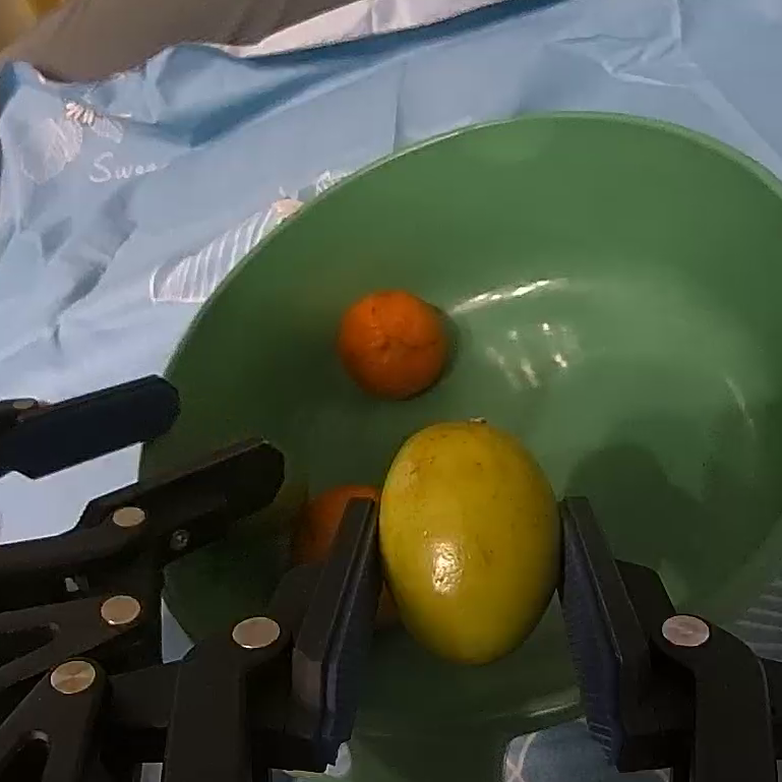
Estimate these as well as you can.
Prompt: Suppose a depth sensor read the yellow-green fruit near (470, 510) as exactly as far away as the orange fruit near (391, 337), and the reading for the orange fruit near (391, 337) was accurate. Was the reading for the yellow-green fruit near (470, 510) too high or too low?
Response: too high

Prompt: If this image were split down the middle into two tiles, which tile would hold the part of the green bowl near (645, 304), left or right?
Response: right

Prompt: Want the green bowl near (645, 304) closer to the image centre? Push it from which side, right or left?
Response: right

